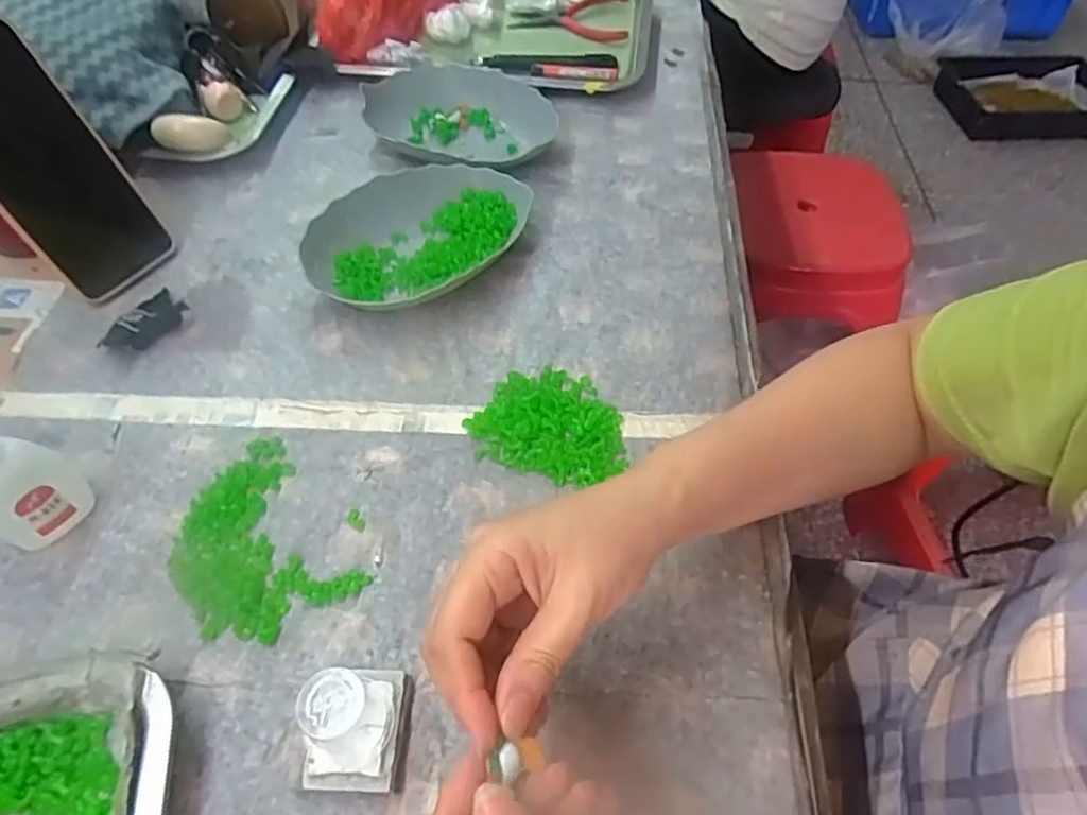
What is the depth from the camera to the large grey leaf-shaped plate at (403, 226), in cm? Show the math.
Edges: (300, 263), (533, 201)
Real size across the line of sight ≈ 17.3 cm
Apparent size = √((533 - 300)² + (263 - 201)²) = 241 px
Focal length ≈ 690 px
Distance = focal length × real size / apparent size = 690 × 17.3 / 241 = 49.5 cm
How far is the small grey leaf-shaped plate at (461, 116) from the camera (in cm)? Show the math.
Edges: (363, 104), (559, 125)
Real size across the line of sight ≈ 16.8 cm
Apparent size = √((559 - 363)² + (125 - 104)²) = 197 px
Distance = focal length × real size / apparent size = 690 × 16.8 / 197 = 58.8 cm
